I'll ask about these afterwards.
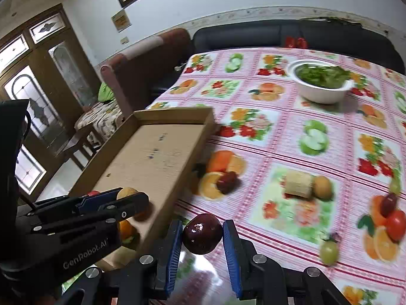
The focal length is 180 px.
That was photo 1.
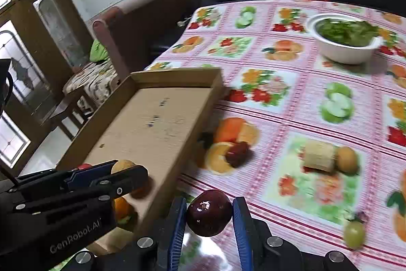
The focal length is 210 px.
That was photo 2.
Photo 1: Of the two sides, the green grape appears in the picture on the right.
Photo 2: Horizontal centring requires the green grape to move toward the left.
